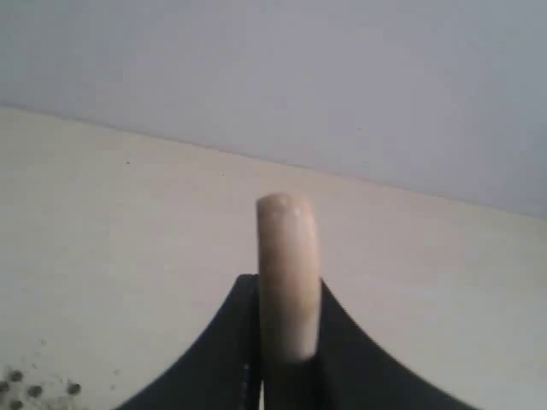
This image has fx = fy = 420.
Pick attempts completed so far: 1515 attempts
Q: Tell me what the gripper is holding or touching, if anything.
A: A beige rod-like object with a rounded end
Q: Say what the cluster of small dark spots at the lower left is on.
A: On the pale, flat surface
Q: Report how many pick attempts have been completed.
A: 1515 attempts have been completed.
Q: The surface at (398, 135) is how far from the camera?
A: It's 20.4 in away.
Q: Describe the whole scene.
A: A black gripper at the bottom of the view has a beige, rounded rod-like object between its fingers. Behind it is a pale, flat surface with a cluster of small dark spots at the lower left. A plain greyish area fills the top of the view.
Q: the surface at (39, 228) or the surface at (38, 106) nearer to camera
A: The closer one is the surface at (39, 228).
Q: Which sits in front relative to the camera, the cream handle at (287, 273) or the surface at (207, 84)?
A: The cream handle at (287, 273) sits closer.
